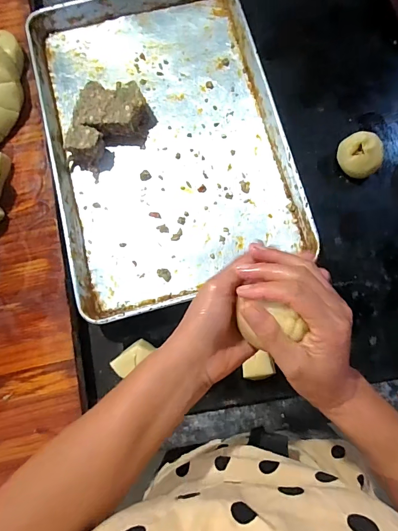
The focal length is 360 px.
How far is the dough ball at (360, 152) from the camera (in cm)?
62.7
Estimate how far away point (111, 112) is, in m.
0.626
